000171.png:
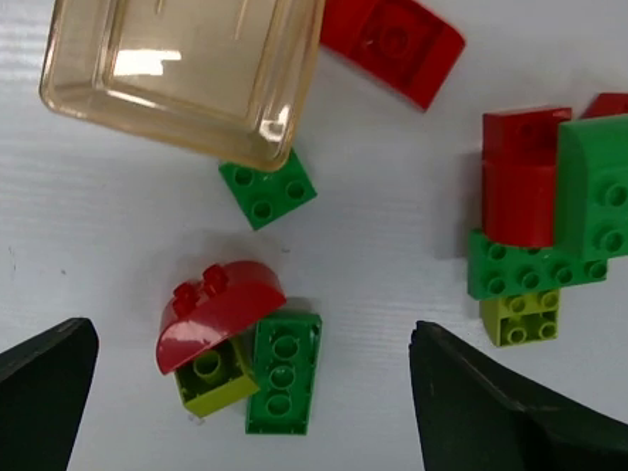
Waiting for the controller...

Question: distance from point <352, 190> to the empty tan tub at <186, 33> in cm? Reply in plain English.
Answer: roughly 9.9 centimeters

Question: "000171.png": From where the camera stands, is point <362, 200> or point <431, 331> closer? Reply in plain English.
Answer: Point <431, 331> is closer to the camera.

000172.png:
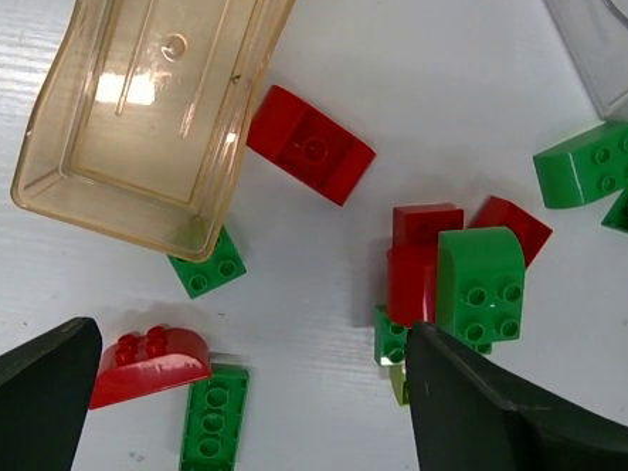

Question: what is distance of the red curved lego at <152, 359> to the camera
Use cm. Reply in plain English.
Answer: 26.4 centimeters.

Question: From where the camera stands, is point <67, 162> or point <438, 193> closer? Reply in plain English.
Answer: Point <67, 162>, by the look of it.

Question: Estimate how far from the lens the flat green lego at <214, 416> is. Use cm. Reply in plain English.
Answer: Depth: 30.3 centimeters.

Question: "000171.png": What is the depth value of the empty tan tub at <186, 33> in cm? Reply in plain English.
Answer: About 22.9 centimeters.

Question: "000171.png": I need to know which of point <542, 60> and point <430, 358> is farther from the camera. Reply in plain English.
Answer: The farther one is point <542, 60>.

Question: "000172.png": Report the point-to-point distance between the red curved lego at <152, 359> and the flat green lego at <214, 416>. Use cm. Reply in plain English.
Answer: My estimate is 6.1 centimeters.

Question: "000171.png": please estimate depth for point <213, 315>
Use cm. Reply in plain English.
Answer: The camera is 23.2 centimeters from point <213, 315>.

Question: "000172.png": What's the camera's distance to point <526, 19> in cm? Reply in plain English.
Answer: Roughly 29.9 centimeters.

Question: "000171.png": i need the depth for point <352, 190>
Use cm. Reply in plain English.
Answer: About 26.2 centimeters from the camera.

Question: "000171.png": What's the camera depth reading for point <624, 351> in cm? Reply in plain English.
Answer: It's about 31.7 centimeters away.

